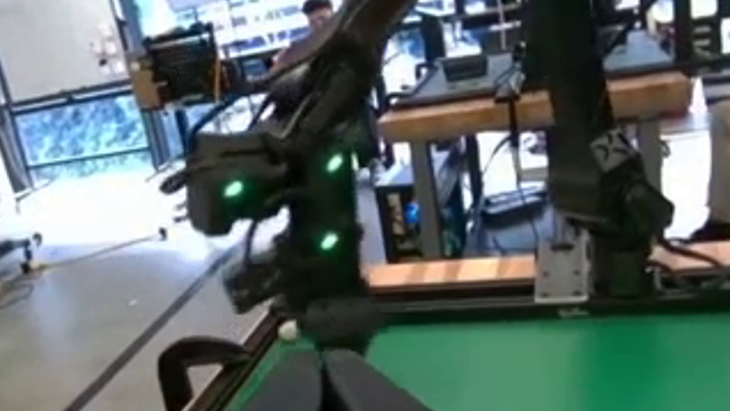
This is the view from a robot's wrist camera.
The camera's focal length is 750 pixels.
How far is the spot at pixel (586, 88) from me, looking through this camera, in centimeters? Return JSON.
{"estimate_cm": 69.8}
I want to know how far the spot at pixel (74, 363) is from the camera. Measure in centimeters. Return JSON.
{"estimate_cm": 266.7}
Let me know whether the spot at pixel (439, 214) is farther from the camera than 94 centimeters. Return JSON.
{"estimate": true}
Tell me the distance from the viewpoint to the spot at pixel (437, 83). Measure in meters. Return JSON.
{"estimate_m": 2.324}
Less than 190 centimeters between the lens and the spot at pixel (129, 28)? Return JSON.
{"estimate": false}
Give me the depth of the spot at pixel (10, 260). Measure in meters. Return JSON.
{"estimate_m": 3.875}
